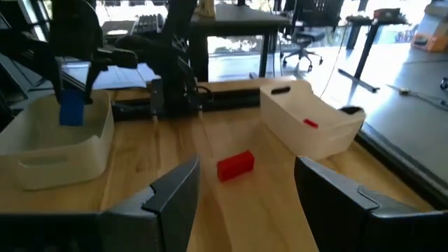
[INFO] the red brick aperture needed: 3.6 centimetres
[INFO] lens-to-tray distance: 32.1 centimetres
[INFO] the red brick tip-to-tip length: 7.1 centimetres
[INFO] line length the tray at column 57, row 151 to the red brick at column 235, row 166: 26.7 centimetres
